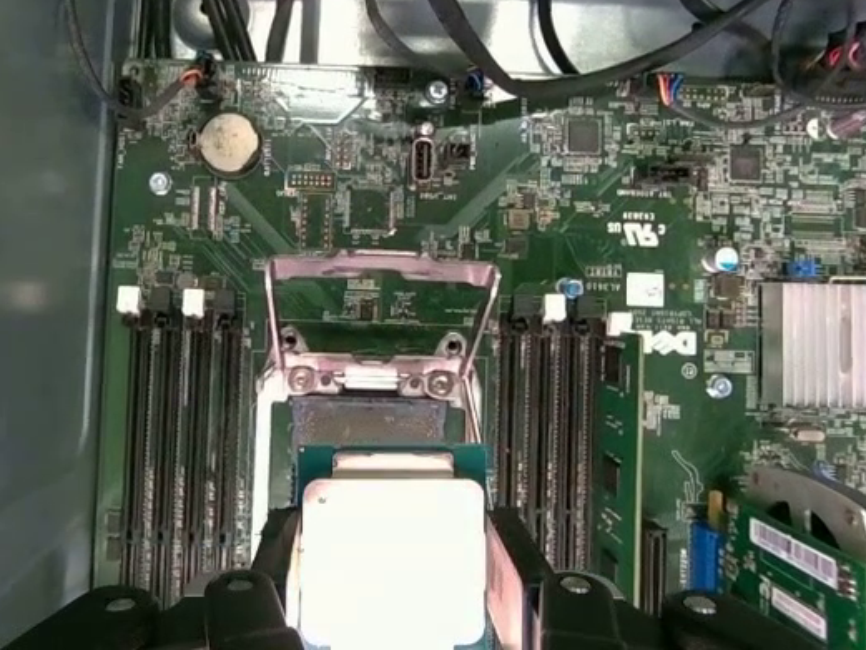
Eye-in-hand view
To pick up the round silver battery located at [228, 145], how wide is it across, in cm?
2.1 cm.
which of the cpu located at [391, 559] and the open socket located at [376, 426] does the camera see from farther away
The open socket.
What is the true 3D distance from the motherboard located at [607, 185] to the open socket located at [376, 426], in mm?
115 mm.
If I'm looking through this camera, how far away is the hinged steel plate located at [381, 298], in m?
0.226 m.
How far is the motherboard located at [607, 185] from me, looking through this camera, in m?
0.230 m.
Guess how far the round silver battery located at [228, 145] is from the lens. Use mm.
222 mm.
